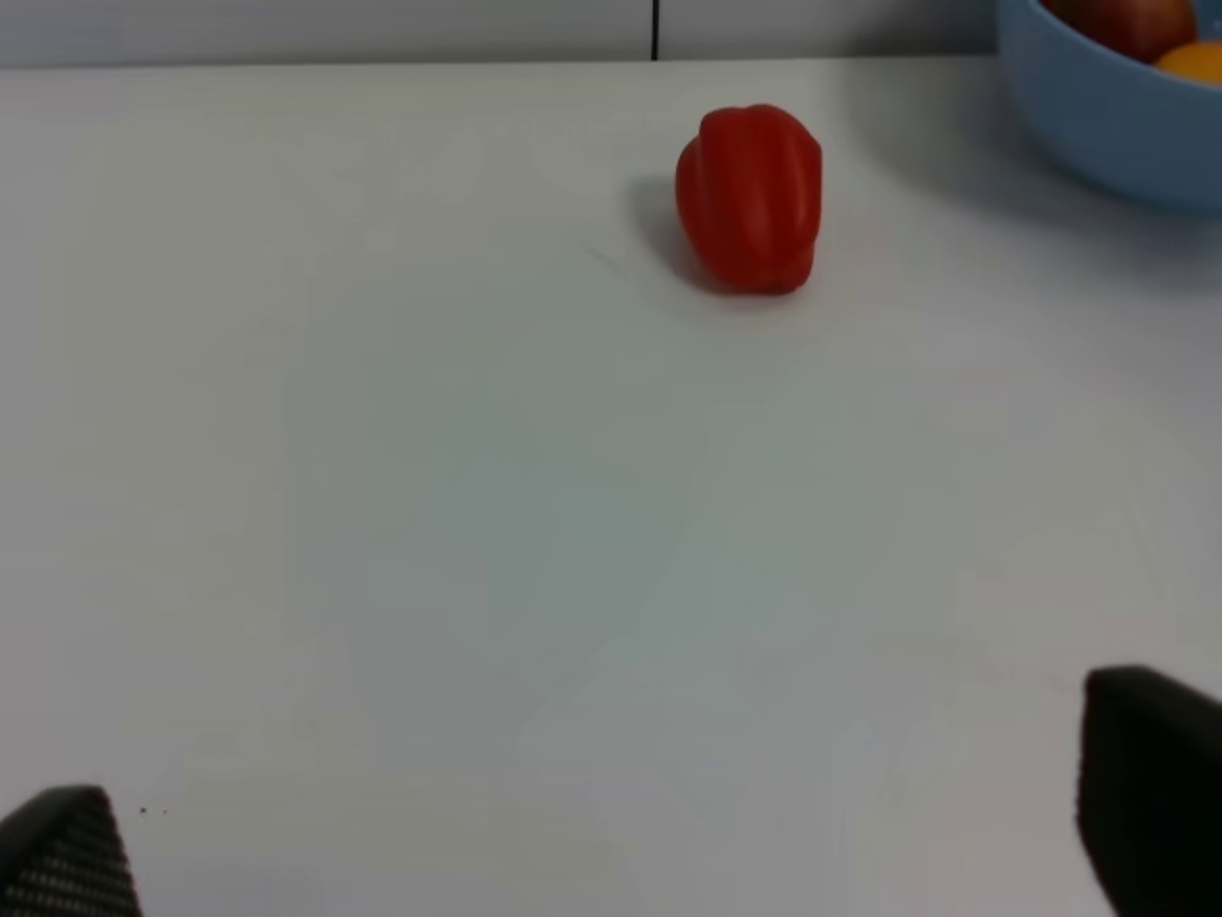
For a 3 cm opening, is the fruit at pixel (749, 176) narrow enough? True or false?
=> False
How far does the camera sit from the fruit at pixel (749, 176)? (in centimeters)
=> 52.1 cm
